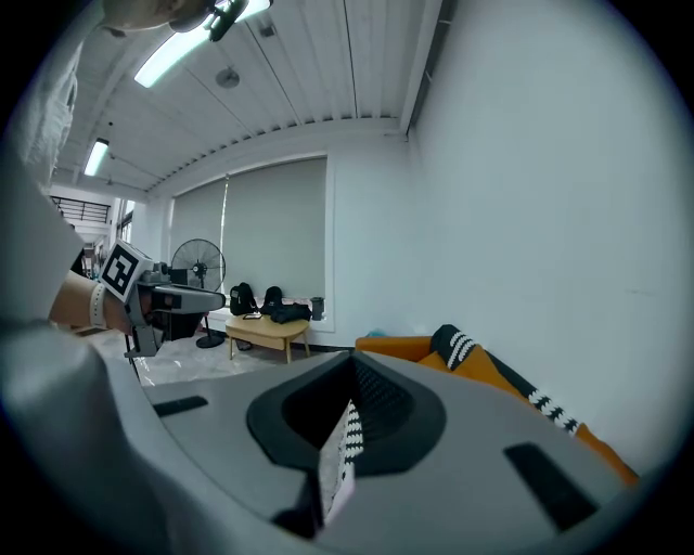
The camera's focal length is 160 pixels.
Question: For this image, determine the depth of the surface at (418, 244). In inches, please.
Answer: 67.0

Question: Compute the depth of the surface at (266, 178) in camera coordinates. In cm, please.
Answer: 203.2

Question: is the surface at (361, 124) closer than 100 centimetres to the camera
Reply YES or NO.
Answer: NO

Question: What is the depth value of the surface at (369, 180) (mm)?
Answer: 1731

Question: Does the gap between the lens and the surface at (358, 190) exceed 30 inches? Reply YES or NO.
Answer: YES

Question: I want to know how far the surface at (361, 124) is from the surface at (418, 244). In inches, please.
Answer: 64.9

